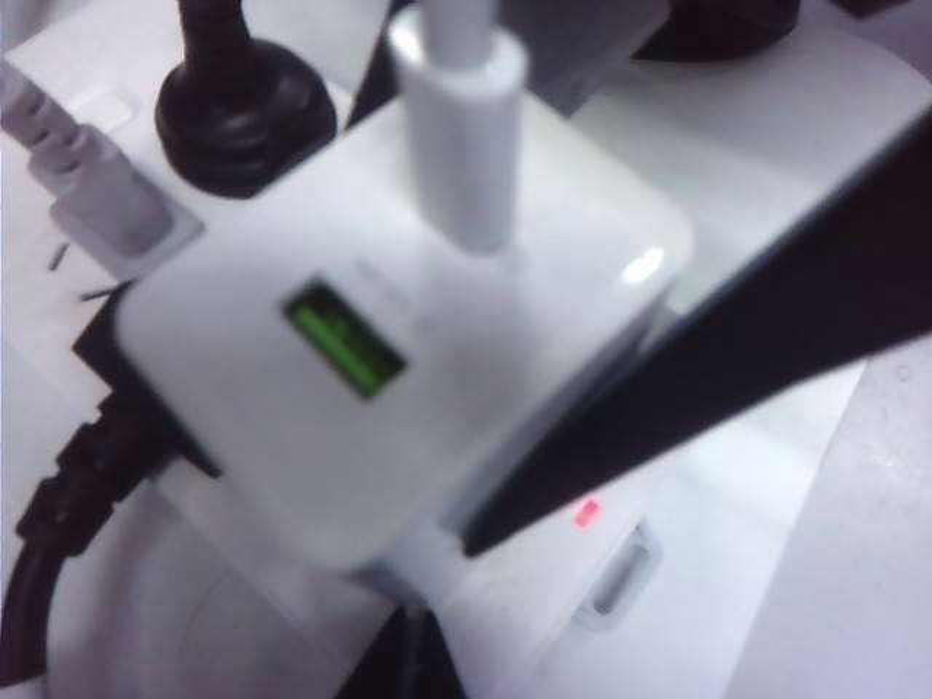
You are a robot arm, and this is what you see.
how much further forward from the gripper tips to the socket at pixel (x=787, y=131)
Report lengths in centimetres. About 15.3 centimetres.
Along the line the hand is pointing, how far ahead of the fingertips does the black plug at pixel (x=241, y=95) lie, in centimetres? 9.3 centimetres along the approach axis.
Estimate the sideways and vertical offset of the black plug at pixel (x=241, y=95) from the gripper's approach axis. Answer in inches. Shift 1.8 inches left and 2.3 inches up.
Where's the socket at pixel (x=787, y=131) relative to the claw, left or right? For the socket at pixel (x=787, y=131), it's right.
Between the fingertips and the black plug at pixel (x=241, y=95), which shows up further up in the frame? The black plug at pixel (x=241, y=95) is further up in the frame.
